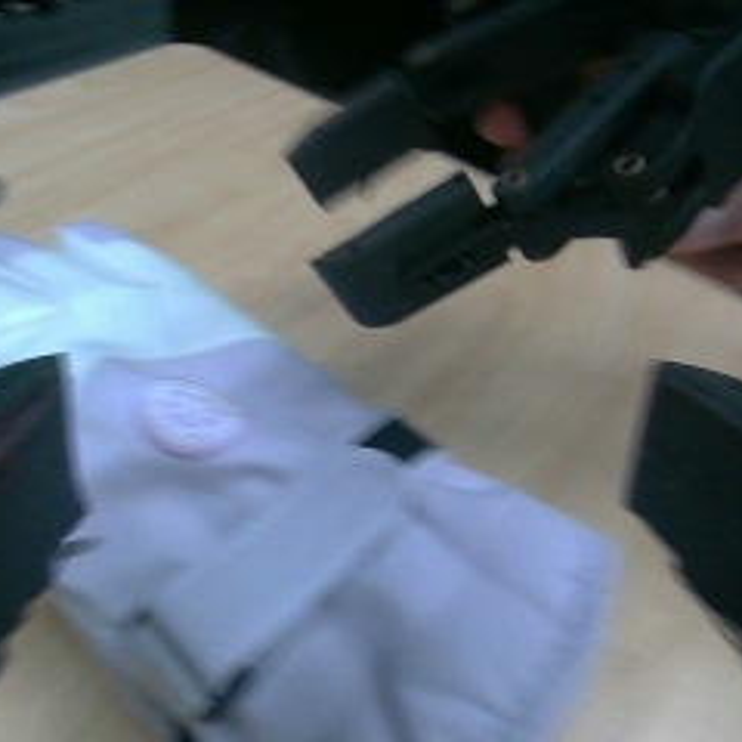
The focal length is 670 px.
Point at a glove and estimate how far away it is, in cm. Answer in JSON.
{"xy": [319, 588], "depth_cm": 15.5}
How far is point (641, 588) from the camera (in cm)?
24.2
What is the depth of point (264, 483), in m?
0.18
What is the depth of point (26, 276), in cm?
22.7
